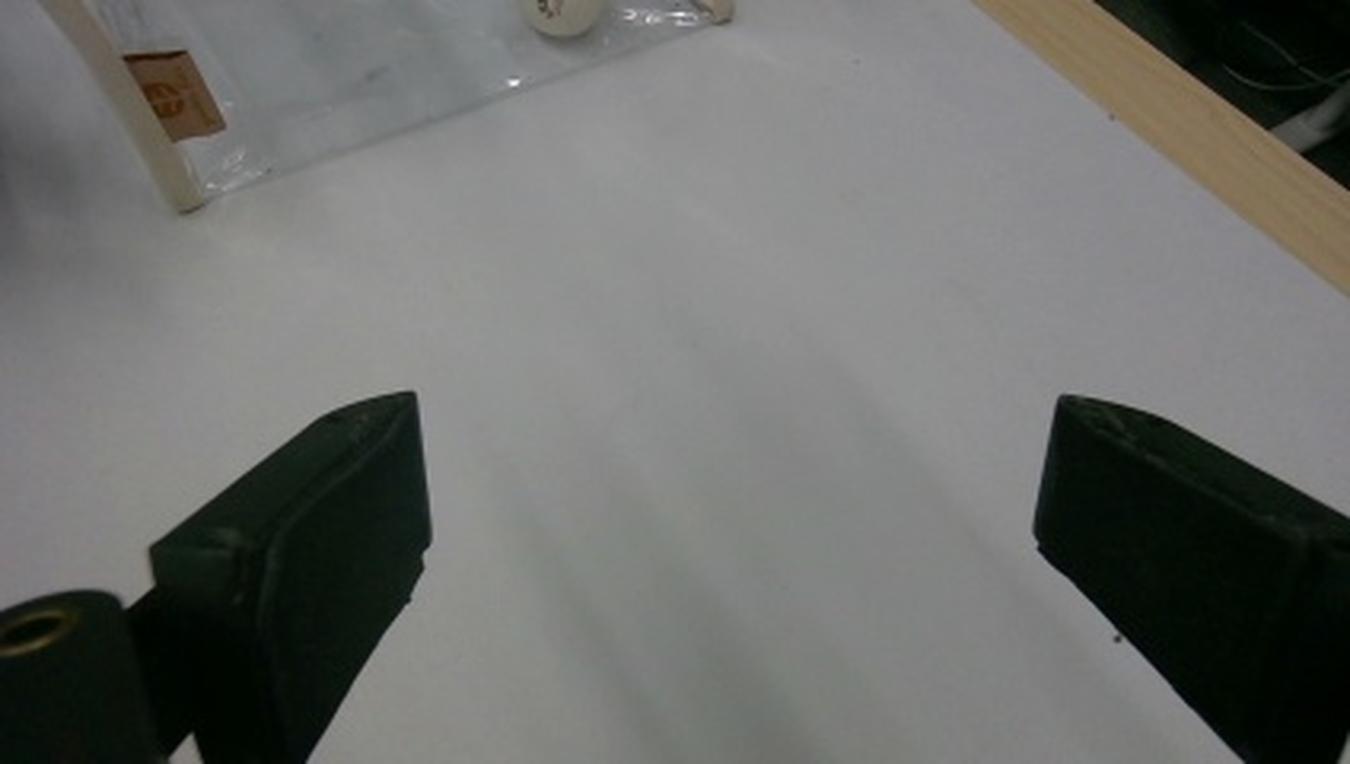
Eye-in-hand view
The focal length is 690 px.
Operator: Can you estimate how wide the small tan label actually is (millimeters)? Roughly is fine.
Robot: 18mm
